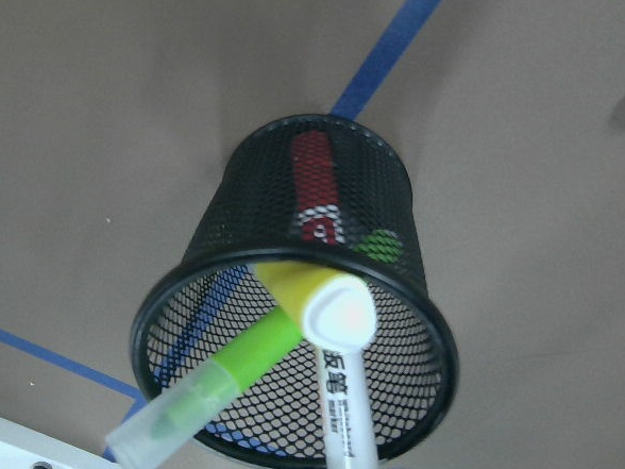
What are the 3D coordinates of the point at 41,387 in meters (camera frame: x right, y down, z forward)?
(-0.166, 0.094, 0.300)

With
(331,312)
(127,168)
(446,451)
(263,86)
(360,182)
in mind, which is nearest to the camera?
(331,312)

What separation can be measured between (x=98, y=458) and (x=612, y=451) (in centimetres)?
32.8

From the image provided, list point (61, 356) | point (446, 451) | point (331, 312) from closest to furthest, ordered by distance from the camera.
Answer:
1. point (331, 312)
2. point (61, 356)
3. point (446, 451)

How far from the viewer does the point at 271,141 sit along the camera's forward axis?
0.18 metres

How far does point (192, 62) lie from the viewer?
18.5 centimetres

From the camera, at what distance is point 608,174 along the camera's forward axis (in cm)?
19.7

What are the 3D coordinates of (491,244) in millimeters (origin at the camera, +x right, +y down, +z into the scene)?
(79, 4, 219)

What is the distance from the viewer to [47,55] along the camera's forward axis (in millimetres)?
188

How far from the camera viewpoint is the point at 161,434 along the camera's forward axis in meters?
0.13

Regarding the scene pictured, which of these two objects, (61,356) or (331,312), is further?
(61,356)

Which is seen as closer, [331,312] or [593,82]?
[331,312]

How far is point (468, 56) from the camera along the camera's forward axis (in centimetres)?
17.7

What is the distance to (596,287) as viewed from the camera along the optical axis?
22.8cm

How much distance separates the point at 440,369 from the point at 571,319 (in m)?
0.14

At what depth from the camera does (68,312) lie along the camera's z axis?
0.26 metres

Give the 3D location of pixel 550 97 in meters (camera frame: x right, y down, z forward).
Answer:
(0.087, -0.051, 0.182)

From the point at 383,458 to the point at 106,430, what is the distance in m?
0.24

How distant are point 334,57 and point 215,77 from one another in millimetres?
46

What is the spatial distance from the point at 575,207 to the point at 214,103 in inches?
6.06

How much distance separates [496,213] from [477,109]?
0.157ft

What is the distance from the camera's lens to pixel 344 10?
0.561 ft

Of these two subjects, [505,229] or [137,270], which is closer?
[505,229]
